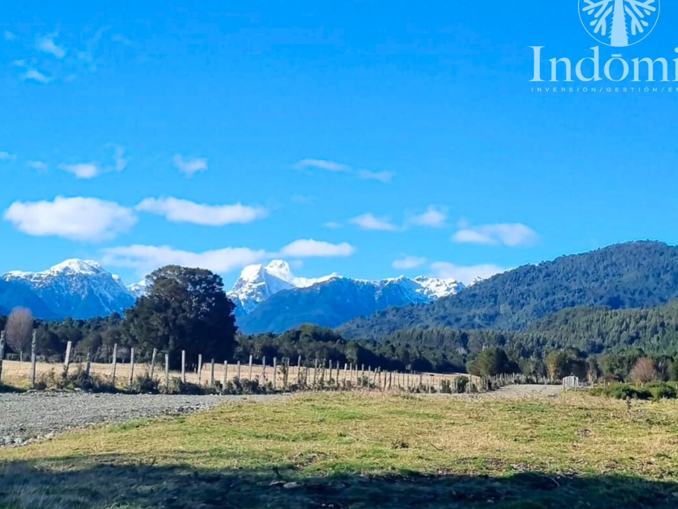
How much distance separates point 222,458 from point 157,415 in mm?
10650

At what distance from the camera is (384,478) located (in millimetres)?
11234

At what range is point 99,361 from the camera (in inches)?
2842

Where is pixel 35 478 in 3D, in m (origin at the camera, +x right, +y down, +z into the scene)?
(-4.34, 3.19, 10.80)

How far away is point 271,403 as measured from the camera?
96.8 feet

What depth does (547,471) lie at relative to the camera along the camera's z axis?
40.5 ft

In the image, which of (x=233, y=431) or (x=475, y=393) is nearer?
(x=233, y=431)

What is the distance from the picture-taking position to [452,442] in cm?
1654

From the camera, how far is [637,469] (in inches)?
515

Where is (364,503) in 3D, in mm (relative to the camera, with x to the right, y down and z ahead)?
(315, 3118, 9357)

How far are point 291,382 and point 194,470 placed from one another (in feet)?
121

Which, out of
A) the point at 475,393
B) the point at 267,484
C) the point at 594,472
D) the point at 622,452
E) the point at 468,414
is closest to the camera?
the point at 267,484

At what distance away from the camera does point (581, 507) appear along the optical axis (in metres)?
9.59

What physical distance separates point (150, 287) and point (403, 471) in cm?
5471

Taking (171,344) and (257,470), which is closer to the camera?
(257,470)

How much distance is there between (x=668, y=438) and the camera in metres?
18.0

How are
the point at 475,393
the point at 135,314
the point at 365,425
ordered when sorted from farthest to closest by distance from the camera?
the point at 135,314
the point at 475,393
the point at 365,425

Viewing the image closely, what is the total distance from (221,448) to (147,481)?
12.7ft

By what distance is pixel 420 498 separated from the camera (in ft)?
32.3

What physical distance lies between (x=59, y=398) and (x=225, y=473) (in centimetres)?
1981

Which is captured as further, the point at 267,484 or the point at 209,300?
the point at 209,300

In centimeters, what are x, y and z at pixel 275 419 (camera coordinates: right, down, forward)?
(-184, 481, 2186)

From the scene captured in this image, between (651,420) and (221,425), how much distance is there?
13284 mm
